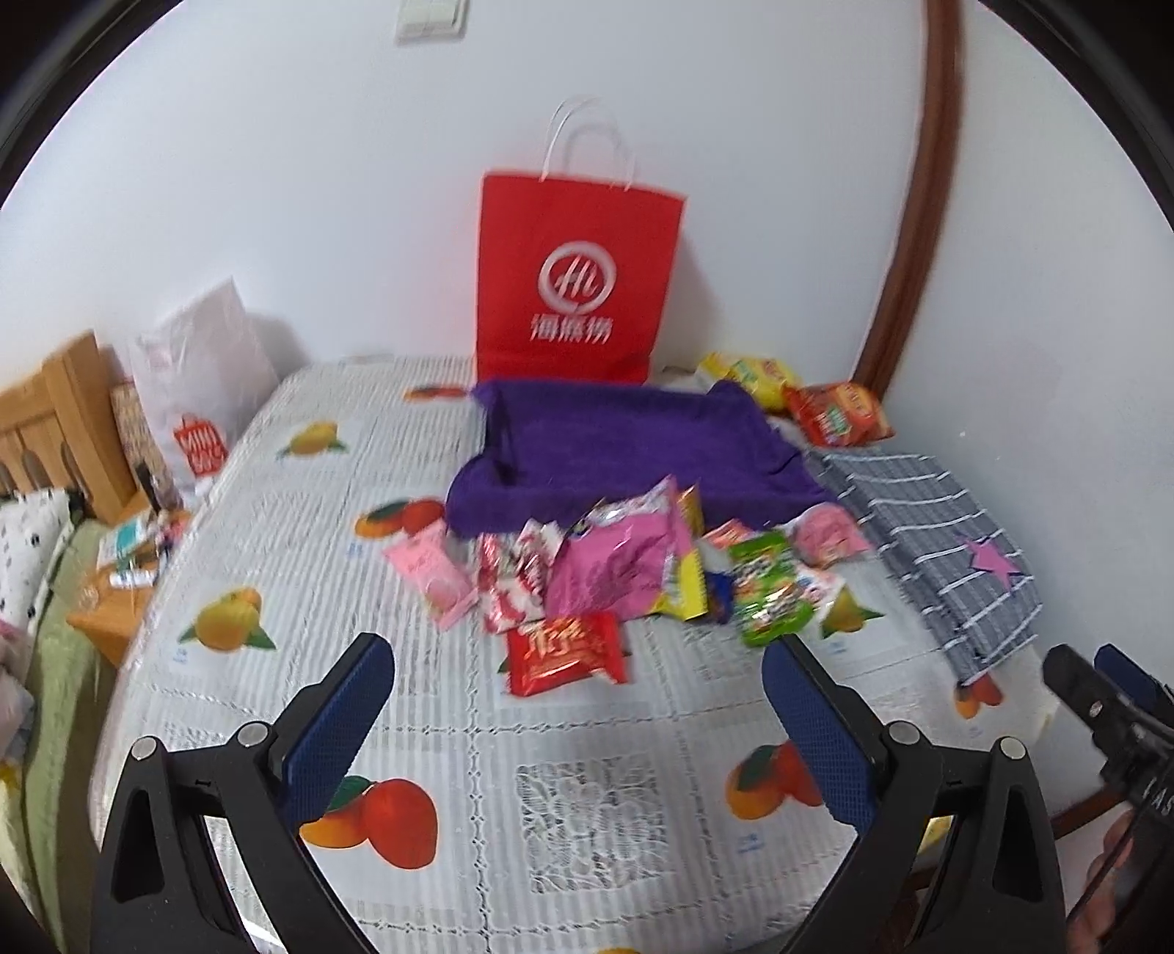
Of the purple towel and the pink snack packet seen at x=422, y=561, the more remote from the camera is the purple towel.
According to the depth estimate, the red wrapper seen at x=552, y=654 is 0.260 m from the camera.
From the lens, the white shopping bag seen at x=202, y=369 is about 0.400 m away.
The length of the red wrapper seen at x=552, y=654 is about 0.070 m.
